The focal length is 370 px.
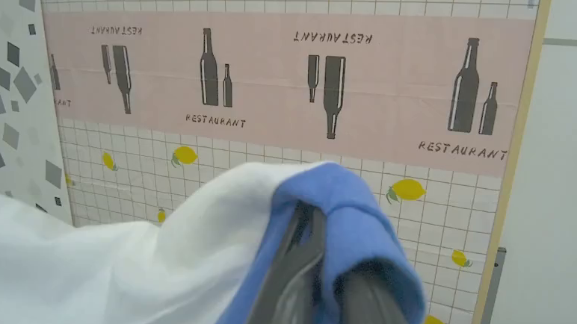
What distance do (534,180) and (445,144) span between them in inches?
12.08

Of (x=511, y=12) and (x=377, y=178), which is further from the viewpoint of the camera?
(x=377, y=178)

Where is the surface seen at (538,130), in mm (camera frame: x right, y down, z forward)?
(593, -75, 829)

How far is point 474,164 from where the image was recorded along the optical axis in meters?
0.737

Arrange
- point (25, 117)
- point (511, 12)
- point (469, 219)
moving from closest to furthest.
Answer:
point (511, 12) < point (469, 219) < point (25, 117)

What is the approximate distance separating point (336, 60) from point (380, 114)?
151 millimetres

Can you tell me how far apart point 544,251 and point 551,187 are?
0.171 m

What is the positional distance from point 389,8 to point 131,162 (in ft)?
2.674

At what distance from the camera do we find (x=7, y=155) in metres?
1.320

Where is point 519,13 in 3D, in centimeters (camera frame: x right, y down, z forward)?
(42.3, -27.3, 64.0)

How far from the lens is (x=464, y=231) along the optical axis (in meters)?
0.779

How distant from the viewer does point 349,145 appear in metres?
0.832

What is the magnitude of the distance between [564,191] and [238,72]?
32.92 inches

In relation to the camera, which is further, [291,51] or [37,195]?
[37,195]

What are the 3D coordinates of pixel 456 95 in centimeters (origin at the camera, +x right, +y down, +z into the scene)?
(33.7, -13.4, 71.8)

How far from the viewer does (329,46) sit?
792 mm

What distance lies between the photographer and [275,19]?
2.704 ft

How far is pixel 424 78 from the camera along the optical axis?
0.734m

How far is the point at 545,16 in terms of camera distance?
0.622m

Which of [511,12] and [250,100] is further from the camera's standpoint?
[250,100]

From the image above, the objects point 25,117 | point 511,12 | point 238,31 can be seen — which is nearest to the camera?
point 511,12

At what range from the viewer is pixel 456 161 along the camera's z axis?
2.462ft

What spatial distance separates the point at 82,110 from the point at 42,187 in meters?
0.365
